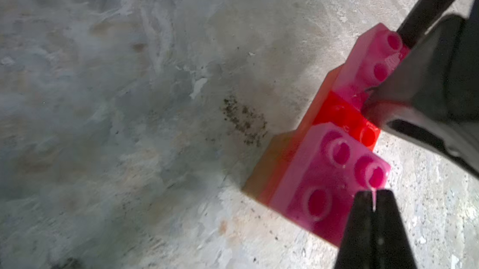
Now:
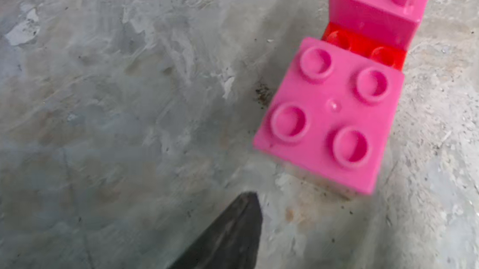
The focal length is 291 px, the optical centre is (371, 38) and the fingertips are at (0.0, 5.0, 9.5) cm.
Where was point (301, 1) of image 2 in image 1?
[290, 26]
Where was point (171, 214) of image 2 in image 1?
[104, 201]
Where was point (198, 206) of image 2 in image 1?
[135, 200]
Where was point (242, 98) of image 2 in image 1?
[209, 104]
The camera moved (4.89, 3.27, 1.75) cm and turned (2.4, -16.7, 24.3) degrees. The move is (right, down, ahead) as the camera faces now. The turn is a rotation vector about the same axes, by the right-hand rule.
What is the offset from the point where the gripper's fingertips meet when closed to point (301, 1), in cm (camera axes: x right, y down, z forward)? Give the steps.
Match in image 1: (290, 26)
Lens distortion: small
Without the rotation = (290, 26) rotated by (-2.4, 16.7, -24.3) degrees = (379, 54)
Parallax in x = 379 - 301 = 78 px
Pixels from centre = 379 - 371 = 8 px
Depth = (focal length * move right - pixels from centre * move ahead) / parallax = (291 * 4.89 - 8 * 1.75) / 78 = (1422.99 - 14) / 78 = 1408.99 / 78 = 18.1 cm
Right of the camera: about -4.4 cm
Down from the camera: about -2.1 cm
From the fingertips = (right, down, depth) - fingertips = (-4.4, -2.1, 18.1) - (0.0, 5.0, 9.5) = (-4.4, -7.1, 8.6) cm
Is that point where the fingertips would close? no
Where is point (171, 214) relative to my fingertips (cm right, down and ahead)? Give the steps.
Match in image 1: (104, 201)
Lens distortion: small
Without the rotation = (104, 201) rotated by (-2.4, 16.7, -24.3) degrees = (298, 258)
Parallax in x = 298 - 171 = 127 px
Pixels from centre = 298 - 371 = -73 px
Depth = (focal length * move right - pixels from centre * move ahead) / parallax = (291 * 4.89 - (-73) * 1.75) / 127 = (1422.99 - (-127.75)) / 127 = 1550.74 / 127 = 12.2 cm
Right of the camera: about -8.4 cm
Down from the camera: about 6.9 cm
From the fingertips = (right, down, depth) - fingertips = (-8.4, 6.9, 12.2) - (0.0, 5.0, 9.5) = (-8.4, 1.9, 2.7) cm
Is that point where the fingertips would close? no
